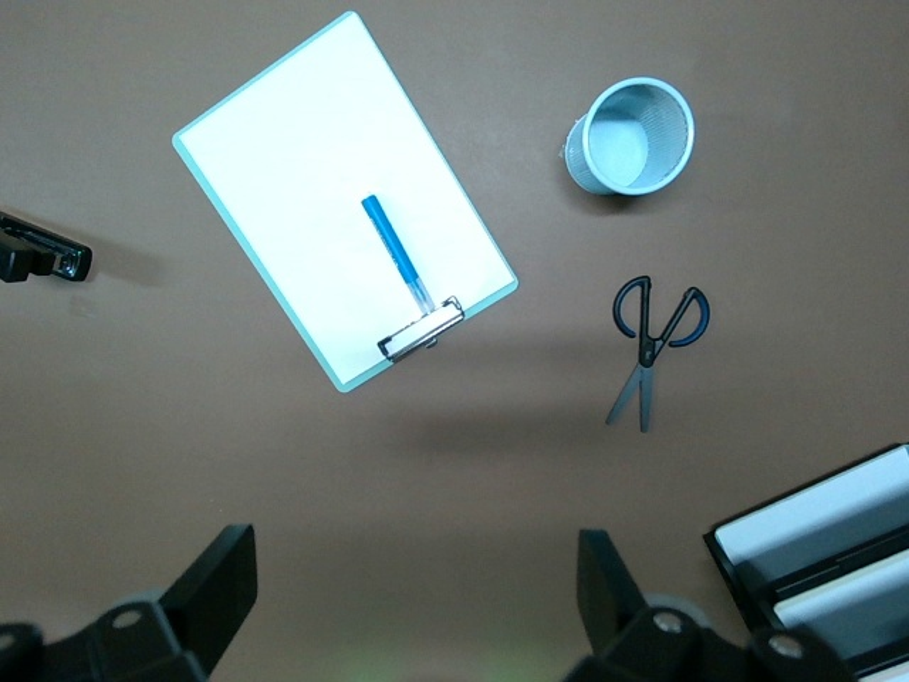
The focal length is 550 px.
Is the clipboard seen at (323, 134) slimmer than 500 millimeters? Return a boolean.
True
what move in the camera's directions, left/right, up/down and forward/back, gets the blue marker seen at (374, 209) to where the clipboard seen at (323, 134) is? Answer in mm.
51 millimeters to the left; 75 millimeters up; 3 millimeters forward.
